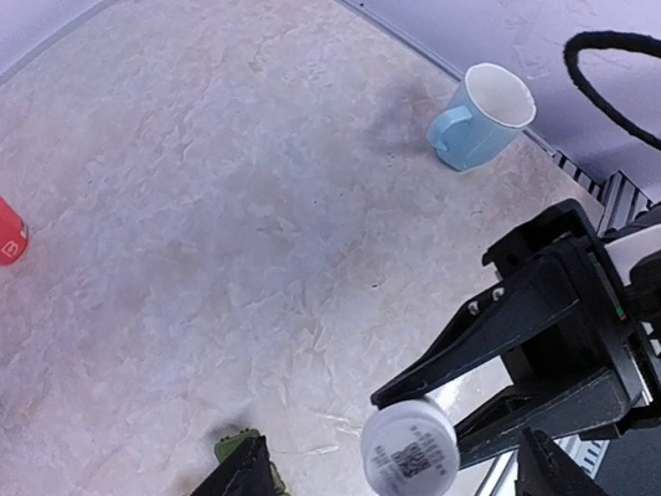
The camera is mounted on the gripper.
Q: Where should a robot be, left or right of the pale blue mug, to push it away from the side edge of the picture it's nearest?
a: right
b: left
A: a
Q: Suppose a robot drags the pale blue mug a little to the right. Relative to the image, is that away from the centre or toward the centre?
a: away from the centre
b: toward the centre
A: a
Q: Would nudging the bottle at (9, 230) a little to the right in the camera's view make the gap between the bottle at (9, 230) and the gripper smaller or larger?
a: larger
b: smaller
A: b
Q: A stop to keep the bottle at (9, 230) from being shoved away by the gripper should go on which side of the bottle at (9, 230), left or right, in the camera's view?
a: right
b: left
A: b
Q: Suppose the bottle at (9, 230) and the pale blue mug traded spots. Would the bottle at (9, 230) then be farther from the camera than the pale blue mug?
a: yes
b: no
A: a
Q: Cropping in from just one edge, from which edge, bottom or top, would the bottle at (9, 230) survive longer than the pale blue mug?
a: bottom
b: top
A: b
